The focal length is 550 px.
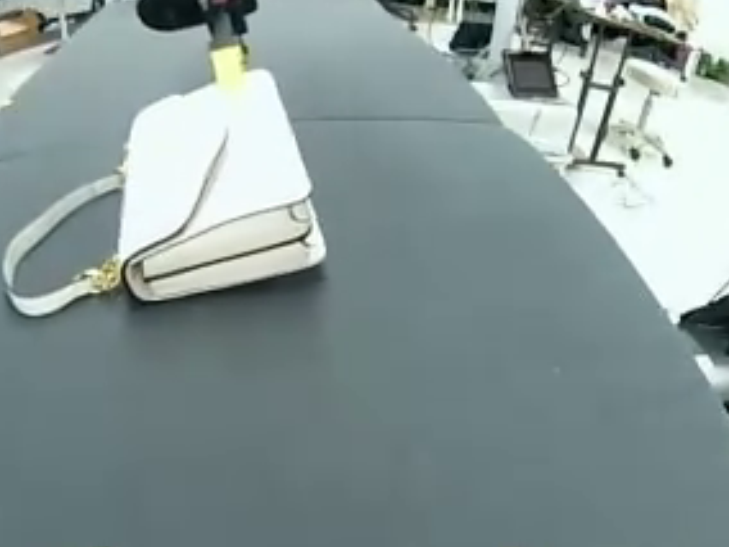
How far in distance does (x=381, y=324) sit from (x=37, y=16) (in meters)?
5.785

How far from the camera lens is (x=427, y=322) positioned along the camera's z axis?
37.0 cm

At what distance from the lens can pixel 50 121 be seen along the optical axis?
24.65 inches

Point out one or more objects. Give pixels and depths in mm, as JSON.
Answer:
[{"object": "bag", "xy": [219, 191], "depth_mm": 357}]

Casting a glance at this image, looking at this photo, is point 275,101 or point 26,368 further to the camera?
point 275,101

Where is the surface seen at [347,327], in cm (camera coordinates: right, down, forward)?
(-1.1, 3.6, 35.9)

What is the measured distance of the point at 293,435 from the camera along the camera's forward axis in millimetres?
290

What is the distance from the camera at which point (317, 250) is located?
1.226ft

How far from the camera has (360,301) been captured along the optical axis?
380 mm

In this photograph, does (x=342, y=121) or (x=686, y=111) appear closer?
(x=342, y=121)

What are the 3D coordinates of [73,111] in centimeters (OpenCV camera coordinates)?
(-38.6, -24.0, 65.0)

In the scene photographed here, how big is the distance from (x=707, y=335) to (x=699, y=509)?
36.24 inches

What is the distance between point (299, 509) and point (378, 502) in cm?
4.2

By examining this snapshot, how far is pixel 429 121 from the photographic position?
2.099 feet

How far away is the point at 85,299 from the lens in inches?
14.29

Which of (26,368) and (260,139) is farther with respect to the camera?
(260,139)

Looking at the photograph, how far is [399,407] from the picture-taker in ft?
1.024

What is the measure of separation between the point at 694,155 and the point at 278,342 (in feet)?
11.433
